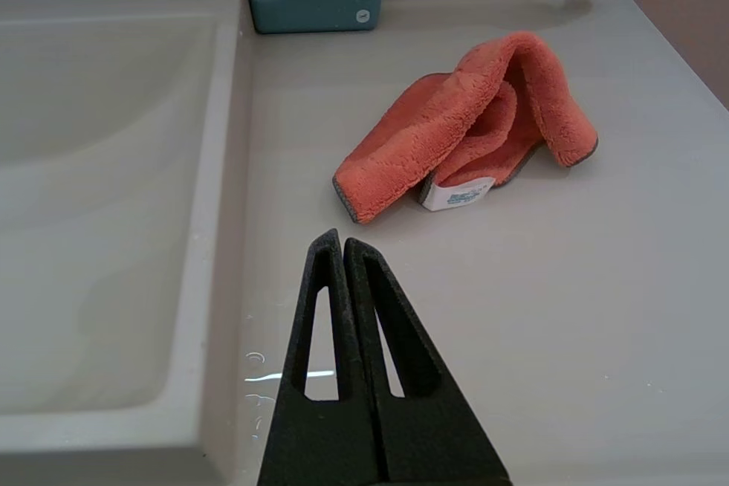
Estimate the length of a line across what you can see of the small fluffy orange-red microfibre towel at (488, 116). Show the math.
True size ~ 15.1 cm
Edges: (340, 164), (569, 91)
Size in pixels = sqrt((569 - 340)**2 + (164 - 91)**2) = 240 px
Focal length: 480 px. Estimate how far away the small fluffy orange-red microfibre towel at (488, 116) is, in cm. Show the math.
Depth = focal length * true size / size in pixels = 480 * 15.1 / 240 = 30.2 cm
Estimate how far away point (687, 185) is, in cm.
33.4
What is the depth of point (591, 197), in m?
0.333
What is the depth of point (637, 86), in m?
0.401
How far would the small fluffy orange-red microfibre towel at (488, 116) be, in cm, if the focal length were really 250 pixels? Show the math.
Depth = focal length * true size / size in pixels = 250 * 15.1 / 240 = 15.7 cm
